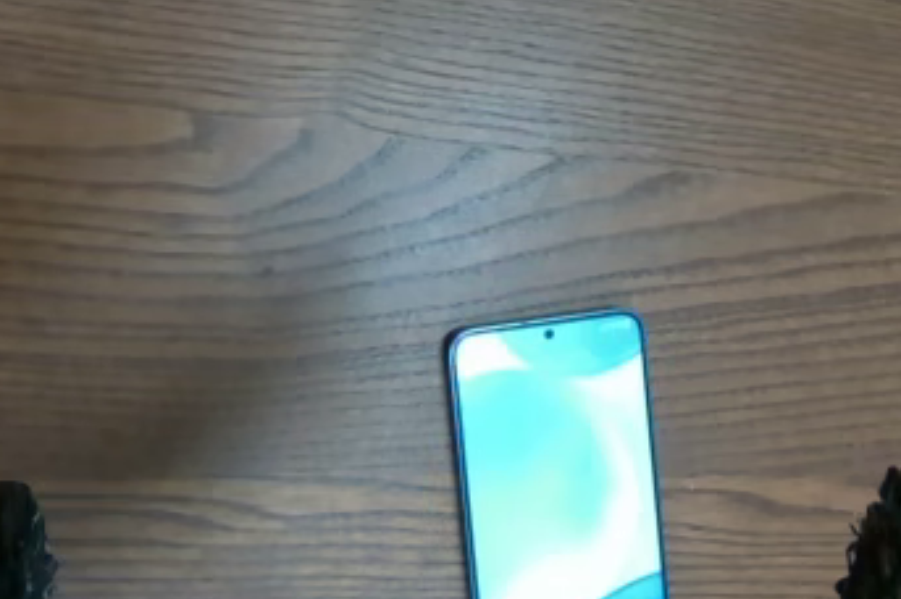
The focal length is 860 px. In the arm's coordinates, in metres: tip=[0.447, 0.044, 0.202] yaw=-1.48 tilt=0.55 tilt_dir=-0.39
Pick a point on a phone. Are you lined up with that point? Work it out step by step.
Phone: pixel (550, 382)
Where the gripper would land: (299, 342)
Offset right in the picture: about 0.089 m
Offset up in the picture: about -0.015 m
Picture right, in the arm's axes = (cos(yaw), sin(yaw)) = (cos(-1.48), sin(-1.48)) = (0.091, -0.996)
Picture up, in the arm's axes = (-sin(yaw), cos(yaw)) = (0.996, 0.091)
Move = offset right * picture right + offset up * picture up = 0.089 * (0.091, -0.996) + (-0.015) * (0.996, 0.091) = (-0.007, -0.090) m
Goal = tip + move = (0.447, 0.044) + (-0.007, -0.090) = (0.440, -0.046) m
Length of the move = sqrt((-0.007)^2 + (-0.090)^2) = 0.090 m
Lined up (within 0.02 m)? 0.090 >= 0.02, so no
